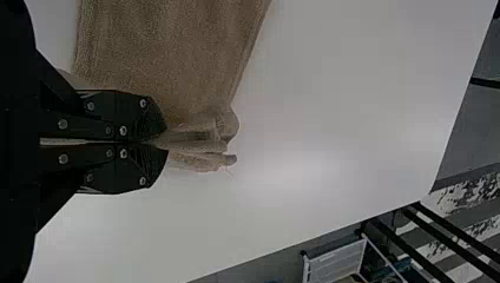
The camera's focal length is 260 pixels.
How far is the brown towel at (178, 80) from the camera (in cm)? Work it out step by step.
Physical size ≈ 17.0 cm
Edge pixels: (73, 69), (236, 86)
Size in pixels = √((236 − 73)² + (86 − 69)²) = 164 px
Depth = focal length × physical size ÷ size in pixels = 260 × 17.0 ÷ 164 = 27.0 cm
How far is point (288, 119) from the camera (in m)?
0.380
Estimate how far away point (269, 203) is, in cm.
43.3
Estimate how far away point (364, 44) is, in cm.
37.8
